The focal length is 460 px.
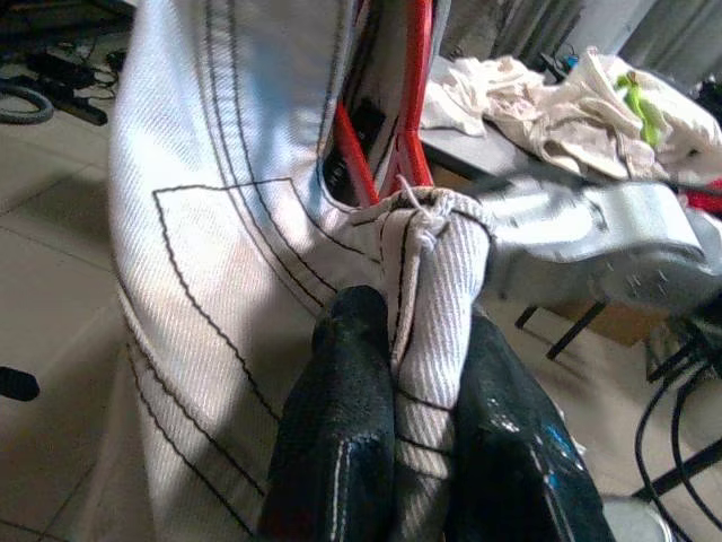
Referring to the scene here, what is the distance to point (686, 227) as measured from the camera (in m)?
0.21

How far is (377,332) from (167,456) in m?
0.04

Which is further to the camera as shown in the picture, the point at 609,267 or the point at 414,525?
the point at 609,267

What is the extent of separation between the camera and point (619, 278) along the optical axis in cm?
21.7

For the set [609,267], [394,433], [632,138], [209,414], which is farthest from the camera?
[632,138]

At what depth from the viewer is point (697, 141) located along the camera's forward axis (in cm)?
73.9

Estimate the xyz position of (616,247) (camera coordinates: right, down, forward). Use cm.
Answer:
(11.6, -1.2, 20.8)

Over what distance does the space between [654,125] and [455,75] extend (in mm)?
345

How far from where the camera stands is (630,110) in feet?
2.52

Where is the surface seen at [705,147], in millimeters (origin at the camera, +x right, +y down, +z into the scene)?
(557, -205, 736)

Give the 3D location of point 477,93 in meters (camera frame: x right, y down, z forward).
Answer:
(0.193, -0.304, 0.768)

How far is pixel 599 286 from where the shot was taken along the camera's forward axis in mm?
219

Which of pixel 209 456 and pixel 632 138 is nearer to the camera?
pixel 209 456

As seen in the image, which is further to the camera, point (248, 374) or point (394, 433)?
point (248, 374)

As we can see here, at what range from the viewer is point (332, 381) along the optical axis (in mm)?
61

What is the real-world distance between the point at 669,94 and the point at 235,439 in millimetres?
930

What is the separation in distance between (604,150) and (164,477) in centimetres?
80.3

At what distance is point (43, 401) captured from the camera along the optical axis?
853mm

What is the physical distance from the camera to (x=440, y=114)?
65.7cm

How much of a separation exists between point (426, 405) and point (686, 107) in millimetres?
907

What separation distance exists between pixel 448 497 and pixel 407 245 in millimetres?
37

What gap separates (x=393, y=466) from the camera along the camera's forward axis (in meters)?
0.06

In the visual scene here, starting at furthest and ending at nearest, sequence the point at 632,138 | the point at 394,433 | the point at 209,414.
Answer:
the point at 632,138
the point at 209,414
the point at 394,433
